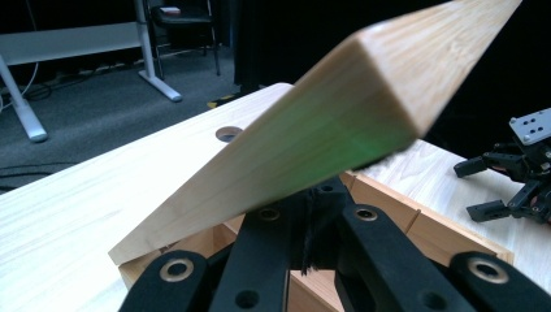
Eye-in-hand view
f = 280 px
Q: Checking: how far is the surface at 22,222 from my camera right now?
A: Around 30.2 centimeters.
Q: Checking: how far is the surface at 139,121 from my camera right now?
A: Around 159.5 centimeters.
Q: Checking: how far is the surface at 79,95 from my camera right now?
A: Around 175.4 centimeters.
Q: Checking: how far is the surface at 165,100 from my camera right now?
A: Around 181.2 centimeters.
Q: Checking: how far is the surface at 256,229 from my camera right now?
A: Around 6.9 centimeters.
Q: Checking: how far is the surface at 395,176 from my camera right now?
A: Around 42.9 centimeters.
